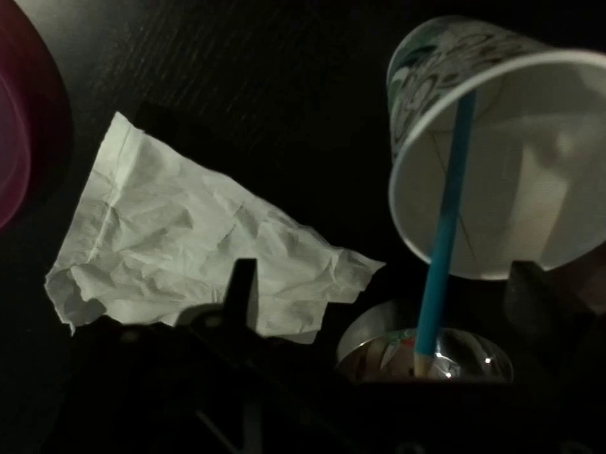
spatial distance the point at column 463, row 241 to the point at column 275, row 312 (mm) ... 196
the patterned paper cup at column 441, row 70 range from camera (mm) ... 164
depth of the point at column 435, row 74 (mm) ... 167
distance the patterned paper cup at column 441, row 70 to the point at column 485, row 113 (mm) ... 84
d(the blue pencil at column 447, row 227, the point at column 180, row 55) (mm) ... 165
